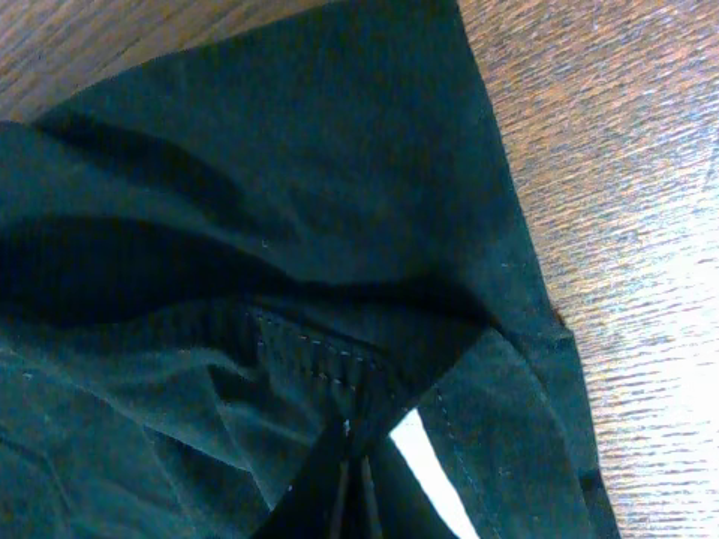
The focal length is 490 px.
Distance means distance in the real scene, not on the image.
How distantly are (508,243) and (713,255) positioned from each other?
38 millimetres

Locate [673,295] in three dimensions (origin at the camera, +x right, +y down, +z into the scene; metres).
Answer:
(0.063, 0.005, 0.098)

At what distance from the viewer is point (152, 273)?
0.13 m

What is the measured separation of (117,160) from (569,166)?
3.98 inches

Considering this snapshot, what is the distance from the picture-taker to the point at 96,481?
0.17 m

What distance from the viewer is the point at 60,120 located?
116 mm

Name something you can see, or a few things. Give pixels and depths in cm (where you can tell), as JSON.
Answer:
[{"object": "white strip", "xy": [426, 478]}, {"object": "black cloth", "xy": [223, 195], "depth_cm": 11.2}]

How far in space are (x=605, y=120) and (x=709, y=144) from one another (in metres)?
0.02

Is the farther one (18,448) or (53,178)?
(18,448)

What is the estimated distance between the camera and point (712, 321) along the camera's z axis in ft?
0.32

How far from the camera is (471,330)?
0.11m

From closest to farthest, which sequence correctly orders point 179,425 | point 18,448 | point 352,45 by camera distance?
point 352,45 < point 179,425 < point 18,448

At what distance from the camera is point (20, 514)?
0.19 meters

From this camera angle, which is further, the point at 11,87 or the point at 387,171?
the point at 11,87

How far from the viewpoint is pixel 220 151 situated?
108mm

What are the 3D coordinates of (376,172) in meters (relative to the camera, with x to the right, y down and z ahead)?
(0.004, -0.020, 0.101)

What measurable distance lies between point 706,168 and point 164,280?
4.80 inches

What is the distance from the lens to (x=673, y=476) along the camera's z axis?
113 millimetres
